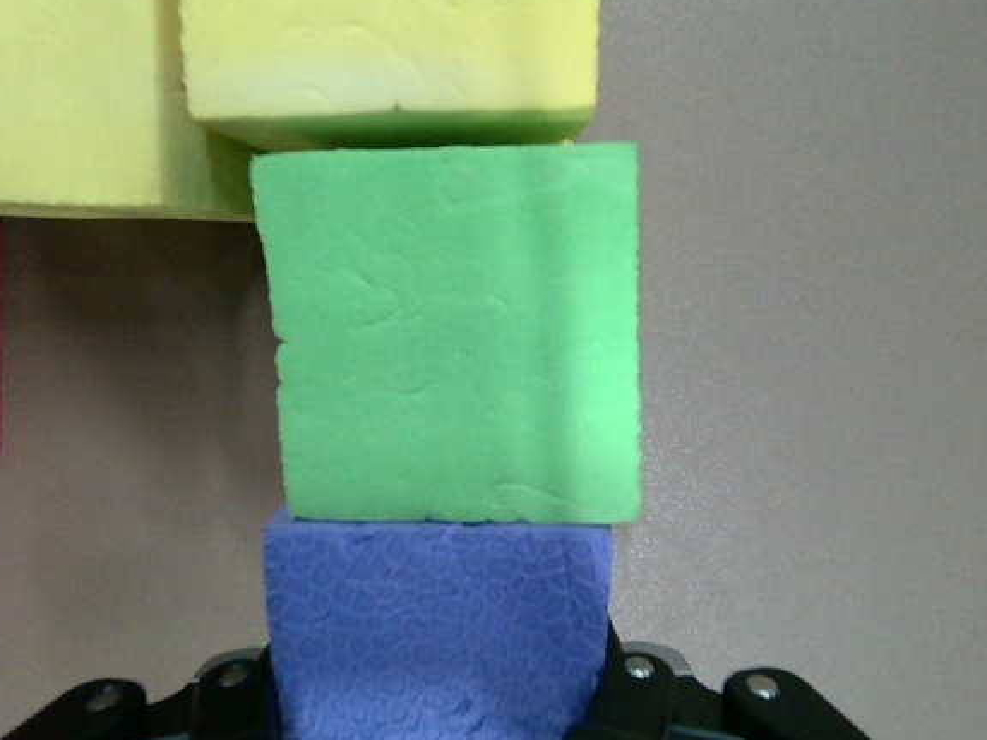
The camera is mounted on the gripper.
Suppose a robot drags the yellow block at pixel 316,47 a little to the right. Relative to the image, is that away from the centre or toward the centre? toward the centre
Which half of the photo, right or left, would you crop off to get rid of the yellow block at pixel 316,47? left
